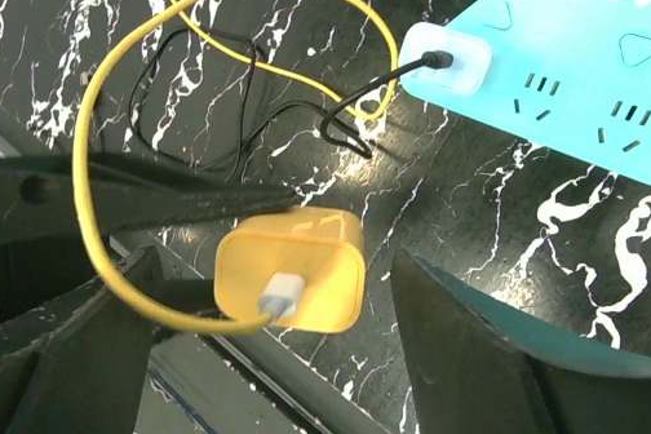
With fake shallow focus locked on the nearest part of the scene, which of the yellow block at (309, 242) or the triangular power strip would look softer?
The triangular power strip.
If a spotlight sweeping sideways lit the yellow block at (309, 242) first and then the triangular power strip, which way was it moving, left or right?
Right.
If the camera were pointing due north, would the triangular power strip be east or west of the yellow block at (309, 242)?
East.
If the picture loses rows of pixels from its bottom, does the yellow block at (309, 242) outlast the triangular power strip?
No.
